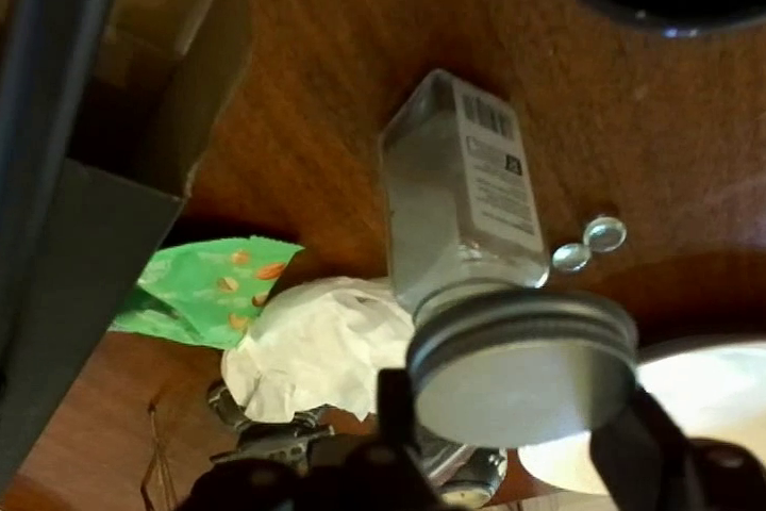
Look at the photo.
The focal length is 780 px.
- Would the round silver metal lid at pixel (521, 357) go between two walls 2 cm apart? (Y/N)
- N.
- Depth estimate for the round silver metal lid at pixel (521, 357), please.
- About 13.8 cm.
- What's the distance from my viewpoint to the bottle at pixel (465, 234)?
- About 24.1 cm.
